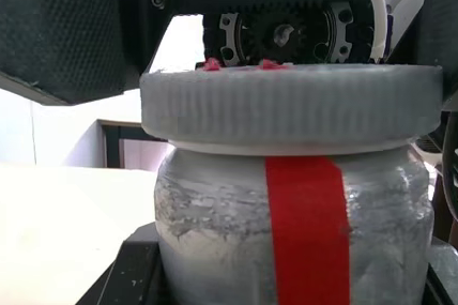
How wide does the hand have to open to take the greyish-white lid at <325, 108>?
1.1 cm

